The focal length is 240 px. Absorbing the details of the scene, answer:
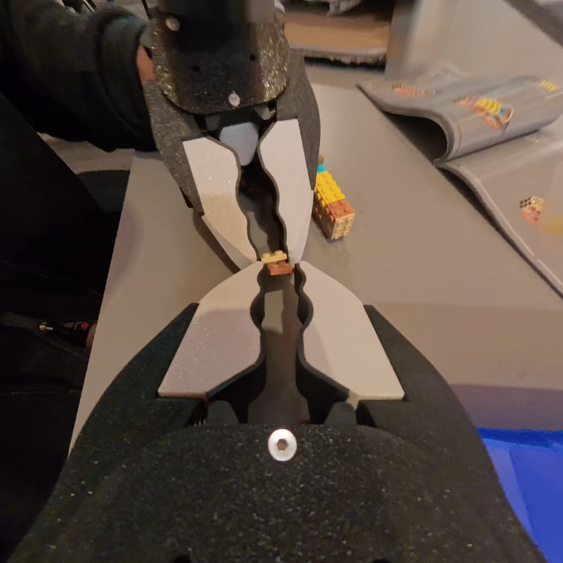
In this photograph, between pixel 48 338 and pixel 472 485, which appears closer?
pixel 472 485

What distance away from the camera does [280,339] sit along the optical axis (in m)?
0.173

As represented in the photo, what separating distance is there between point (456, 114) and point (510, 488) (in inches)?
11.13

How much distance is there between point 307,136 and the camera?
0.141 m

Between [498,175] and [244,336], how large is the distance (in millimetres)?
280

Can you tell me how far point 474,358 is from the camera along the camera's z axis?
163mm

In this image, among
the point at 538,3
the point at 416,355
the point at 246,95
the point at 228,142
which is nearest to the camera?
the point at 416,355

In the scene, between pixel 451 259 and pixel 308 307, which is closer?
pixel 308 307

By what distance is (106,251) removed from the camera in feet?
0.787

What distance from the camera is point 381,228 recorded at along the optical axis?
0.692 ft

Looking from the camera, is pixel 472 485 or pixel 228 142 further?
pixel 228 142

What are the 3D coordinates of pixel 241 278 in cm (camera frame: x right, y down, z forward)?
(-1.8, -0.2, 10.9)

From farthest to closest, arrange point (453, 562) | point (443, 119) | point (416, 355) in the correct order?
1. point (443, 119)
2. point (416, 355)
3. point (453, 562)

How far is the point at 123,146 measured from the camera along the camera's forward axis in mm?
266

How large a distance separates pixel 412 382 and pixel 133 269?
214mm

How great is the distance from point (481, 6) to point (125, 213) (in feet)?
2.067

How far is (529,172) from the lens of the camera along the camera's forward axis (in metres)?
0.220

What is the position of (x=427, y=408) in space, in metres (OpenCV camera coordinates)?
(0.037, 0.032, 0.060)

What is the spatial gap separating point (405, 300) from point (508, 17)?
0.528 m

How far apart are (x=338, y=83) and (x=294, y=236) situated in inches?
11.22

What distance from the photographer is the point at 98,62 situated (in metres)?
0.199

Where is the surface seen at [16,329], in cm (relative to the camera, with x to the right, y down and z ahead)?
(-17.1, 3.1, 15.4)

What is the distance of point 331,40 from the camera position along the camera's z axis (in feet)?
1.137
